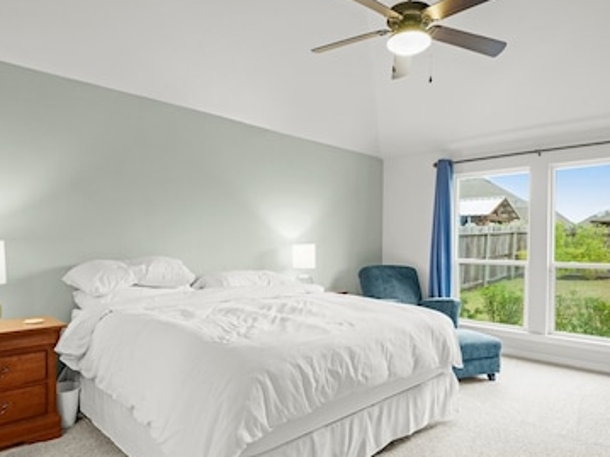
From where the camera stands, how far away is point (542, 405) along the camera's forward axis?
3.39 meters

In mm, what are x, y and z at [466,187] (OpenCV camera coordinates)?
(1988, -484, 5631)

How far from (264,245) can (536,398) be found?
2.82m

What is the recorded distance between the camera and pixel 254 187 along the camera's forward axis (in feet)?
15.3

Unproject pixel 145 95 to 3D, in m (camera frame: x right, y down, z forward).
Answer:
(-1.31, -1.08, 3.90)

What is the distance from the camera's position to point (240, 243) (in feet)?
14.8

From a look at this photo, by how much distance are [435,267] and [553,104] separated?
6.81 ft

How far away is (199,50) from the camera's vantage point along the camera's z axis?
3.82 metres

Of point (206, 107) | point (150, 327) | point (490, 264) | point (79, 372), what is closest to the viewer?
point (150, 327)

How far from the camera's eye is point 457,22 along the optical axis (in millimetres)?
3823

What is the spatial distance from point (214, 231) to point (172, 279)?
849 mm

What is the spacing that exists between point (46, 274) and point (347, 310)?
85.6 inches

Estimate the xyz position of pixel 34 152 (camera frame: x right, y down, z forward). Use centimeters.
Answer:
(-190, -53, 332)

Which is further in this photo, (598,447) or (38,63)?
(38,63)

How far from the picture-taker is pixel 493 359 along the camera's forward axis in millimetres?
3966

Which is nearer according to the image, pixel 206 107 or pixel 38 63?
pixel 38 63

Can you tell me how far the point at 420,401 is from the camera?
9.31 ft

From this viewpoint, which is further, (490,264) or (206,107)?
(490,264)

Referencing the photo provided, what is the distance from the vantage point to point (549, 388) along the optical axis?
3.79 metres

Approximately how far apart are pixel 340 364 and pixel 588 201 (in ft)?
12.3

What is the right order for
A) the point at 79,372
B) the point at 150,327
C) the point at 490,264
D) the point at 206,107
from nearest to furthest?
the point at 150,327, the point at 79,372, the point at 206,107, the point at 490,264

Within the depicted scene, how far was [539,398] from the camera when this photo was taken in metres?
3.54

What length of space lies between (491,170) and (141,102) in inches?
148
